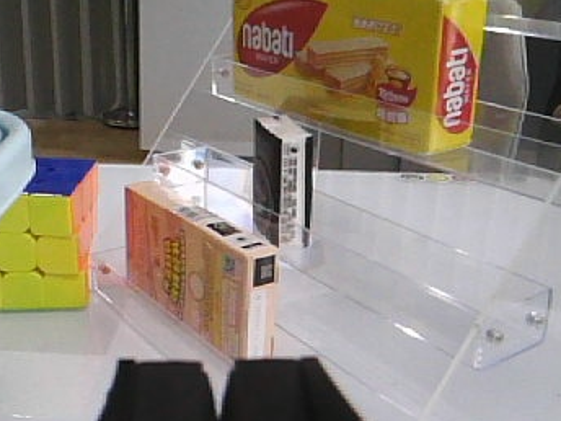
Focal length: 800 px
Prompt: What's the camera's distance to the point at (8,415)? In inches, please.
Response: Roughly 17.9 in from the viewpoint.

Prompt: How far is the dark upright pack at pixel (286,178) from where the picture was taken? In inches, please.
Response: 19.5 in from the camera.

Prompt: Is the yellow wafer box at pixel (356,49) more distant from the camera than 8 in? (yes/no)
Response: yes

Prompt: Estimate how far the yellow wafer box at pixel (356,49) lies from the dark upright pack at pixel (286,178) in the physical scene. In inches, please.
Response: It comes to 3.5 in.

Prompt: depth of the orange box at pixel (196,266)
In inches, please.
Response: 20.3 in, roughly.

Prompt: Depth to the colour cube at pixel (48,245), please. In inches, please.
Response: About 21.7 in from the camera.

Prompt: How far back from the point at (245,418) is the point at (18,258) along the optical axis? In inches, please.
Response: The point at (18,258) sits 17.9 in further back.

Prompt: Give me the range from the camera to the point at (289,389). In inches, please.
Response: 4.1 in.

